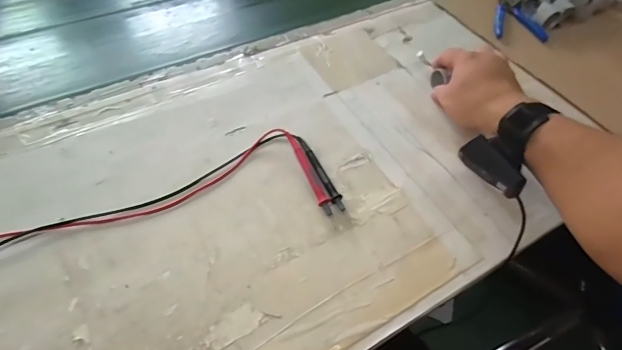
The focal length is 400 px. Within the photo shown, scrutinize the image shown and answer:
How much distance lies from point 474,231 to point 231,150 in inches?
11.48

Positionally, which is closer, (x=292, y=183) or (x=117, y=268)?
(x=117, y=268)

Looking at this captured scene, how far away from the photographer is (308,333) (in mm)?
359

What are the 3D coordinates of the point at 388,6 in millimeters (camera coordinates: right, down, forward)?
(134, -291, 686)

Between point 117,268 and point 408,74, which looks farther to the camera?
point 408,74

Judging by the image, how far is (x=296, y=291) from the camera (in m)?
0.38

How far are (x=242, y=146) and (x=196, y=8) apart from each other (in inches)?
12.61

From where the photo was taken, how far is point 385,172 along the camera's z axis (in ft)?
1.54

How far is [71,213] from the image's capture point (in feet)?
1.38

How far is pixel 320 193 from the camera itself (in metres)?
0.44

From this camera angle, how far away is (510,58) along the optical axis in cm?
60.3

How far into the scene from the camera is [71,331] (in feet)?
1.15

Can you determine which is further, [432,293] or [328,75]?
[328,75]

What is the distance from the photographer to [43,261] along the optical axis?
38.2cm

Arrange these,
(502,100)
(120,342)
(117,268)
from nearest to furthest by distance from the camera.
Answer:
1. (120,342)
2. (117,268)
3. (502,100)

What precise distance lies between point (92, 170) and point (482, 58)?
462mm

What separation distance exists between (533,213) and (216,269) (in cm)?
35.2

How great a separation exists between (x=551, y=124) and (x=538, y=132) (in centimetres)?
1.3

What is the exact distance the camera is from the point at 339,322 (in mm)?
368

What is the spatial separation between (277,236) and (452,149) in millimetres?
243

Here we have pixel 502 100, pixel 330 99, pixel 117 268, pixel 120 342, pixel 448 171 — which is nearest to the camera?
pixel 120 342

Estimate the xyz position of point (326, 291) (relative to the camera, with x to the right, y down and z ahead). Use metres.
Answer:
(0.015, 0.112, 0.385)

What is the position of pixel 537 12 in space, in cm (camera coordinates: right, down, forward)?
(36.7, -26.3, 64.5)
